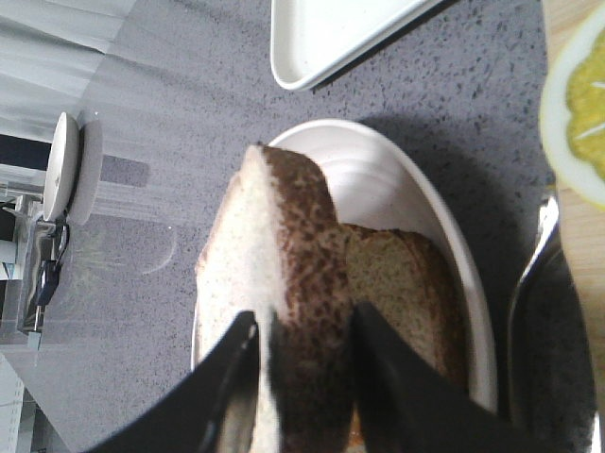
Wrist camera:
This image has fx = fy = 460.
Between the point at (297,131) and the point at (599,217), what's closest to the camera?
the point at (599,217)
Which is further into the scene, the point at (279,213) or the point at (524,409)?
the point at (524,409)
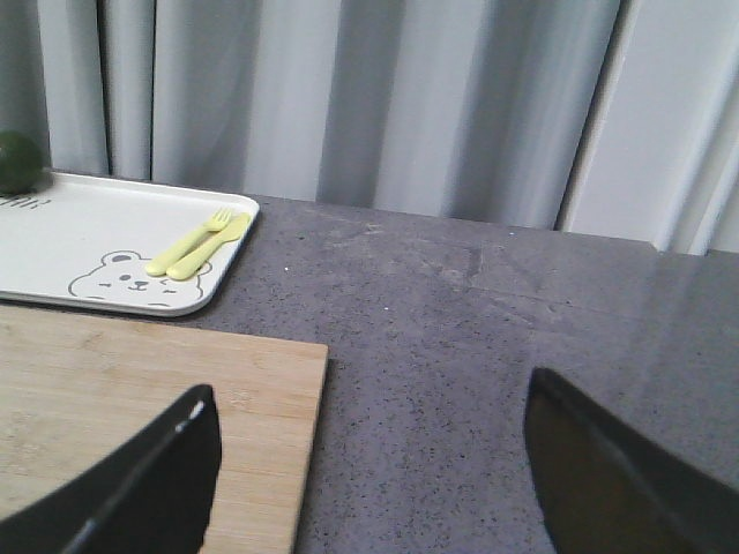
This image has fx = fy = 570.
Between the point at (224,299) and the point at (467,45), what's closest to the camera?
the point at (224,299)
Which is further into the scene, the point at (237,255) or the point at (103,97)?
the point at (103,97)
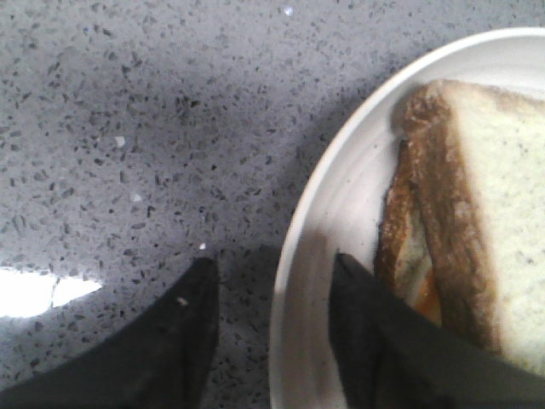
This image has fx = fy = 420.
Which is further into the scene, the point at (359,362) or the point at (114,85)?
the point at (114,85)
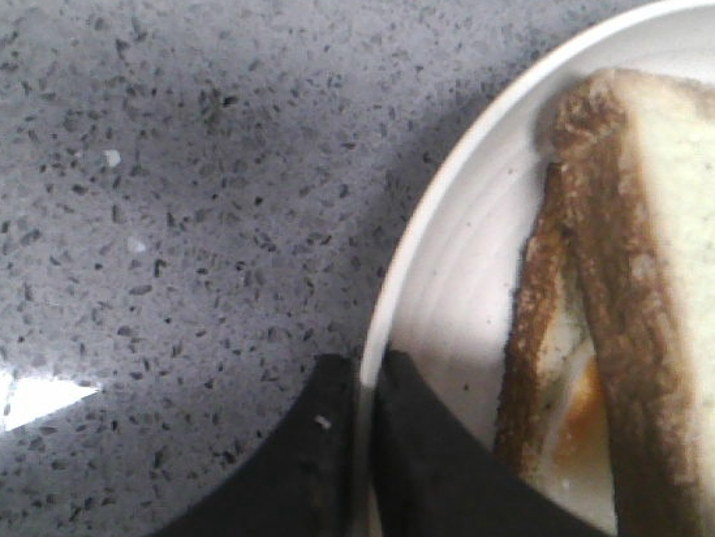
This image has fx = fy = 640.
Which is further into the scene, the point at (486,252) or the point at (628,533)?
the point at (486,252)
